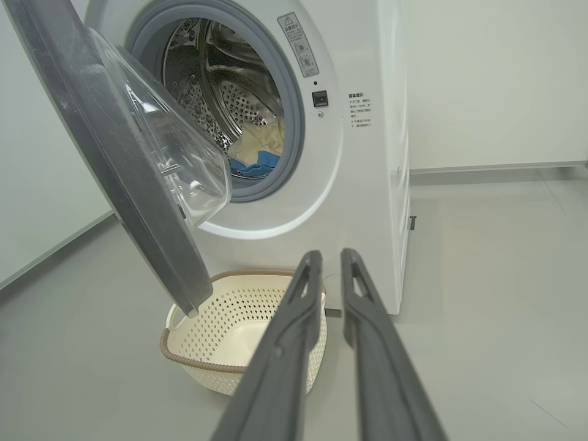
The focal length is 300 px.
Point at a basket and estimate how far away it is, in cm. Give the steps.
Position in the image: (209, 343)
Edges: (190, 374), (243, 271)
Span in the image = sqrt((243 - 190)^2 + (374 - 271)^2) = 116 px
Actual span: about 23.5 cm
Depth = focal length * actual span / span in the image = 300 * 23.5 / 116 = 60.8 cm
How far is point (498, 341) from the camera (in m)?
0.58
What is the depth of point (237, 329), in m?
0.71
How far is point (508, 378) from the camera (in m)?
0.52
